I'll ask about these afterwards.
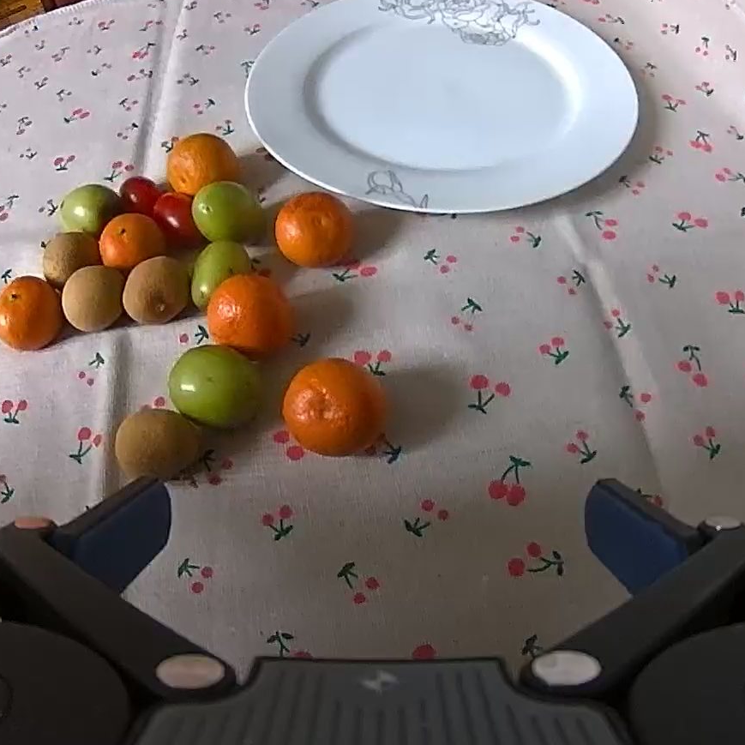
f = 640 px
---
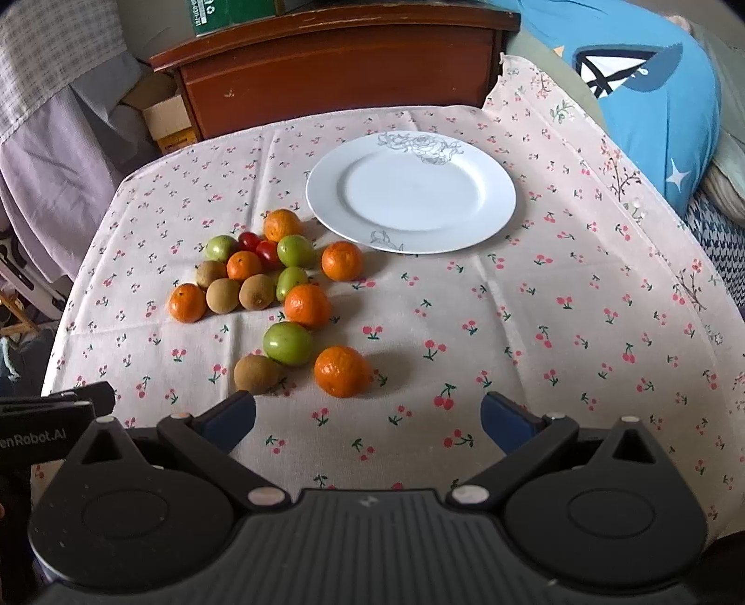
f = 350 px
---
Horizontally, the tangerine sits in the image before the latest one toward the left.
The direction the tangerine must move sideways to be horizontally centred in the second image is right.
